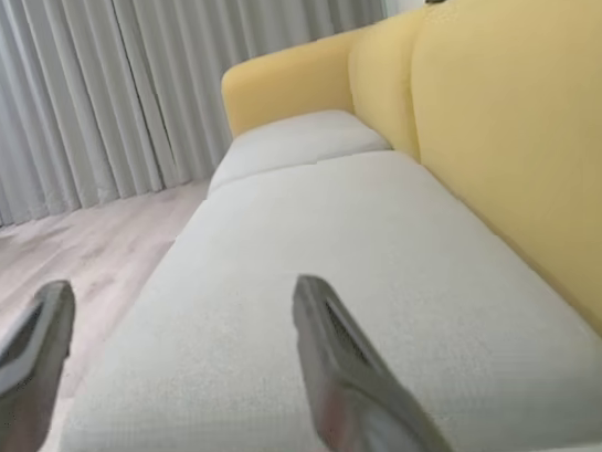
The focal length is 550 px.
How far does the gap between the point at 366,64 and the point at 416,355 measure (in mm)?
1641

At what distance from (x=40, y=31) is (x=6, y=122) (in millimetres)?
658

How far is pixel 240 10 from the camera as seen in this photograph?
335.8cm

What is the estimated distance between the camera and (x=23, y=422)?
74mm

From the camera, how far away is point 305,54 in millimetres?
2657

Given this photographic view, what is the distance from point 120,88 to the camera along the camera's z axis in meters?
3.442

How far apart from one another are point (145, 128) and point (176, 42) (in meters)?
0.574

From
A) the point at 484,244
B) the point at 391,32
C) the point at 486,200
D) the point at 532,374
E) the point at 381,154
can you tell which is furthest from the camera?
the point at 391,32

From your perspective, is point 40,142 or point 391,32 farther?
point 40,142

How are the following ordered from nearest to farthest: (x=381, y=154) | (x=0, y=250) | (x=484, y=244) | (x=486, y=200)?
(x=484, y=244) → (x=486, y=200) → (x=381, y=154) → (x=0, y=250)

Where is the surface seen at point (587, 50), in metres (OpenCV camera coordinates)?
(0.276, -0.172, 0.613)

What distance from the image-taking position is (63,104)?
344.9 cm

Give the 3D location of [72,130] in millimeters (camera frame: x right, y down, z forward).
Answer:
(-1534, -656, 3497)

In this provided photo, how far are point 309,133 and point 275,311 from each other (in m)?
1.402

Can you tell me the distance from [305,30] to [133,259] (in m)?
1.907

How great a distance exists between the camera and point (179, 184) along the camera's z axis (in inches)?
141.96

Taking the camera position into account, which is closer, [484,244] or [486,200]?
[484,244]

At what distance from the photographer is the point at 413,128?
5.059ft

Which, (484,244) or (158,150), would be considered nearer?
(484,244)

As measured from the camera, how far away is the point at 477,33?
0.962 metres

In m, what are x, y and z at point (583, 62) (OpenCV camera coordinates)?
(0.277, -0.163, 0.621)

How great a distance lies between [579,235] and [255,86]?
2204 mm

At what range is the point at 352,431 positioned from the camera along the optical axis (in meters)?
0.080
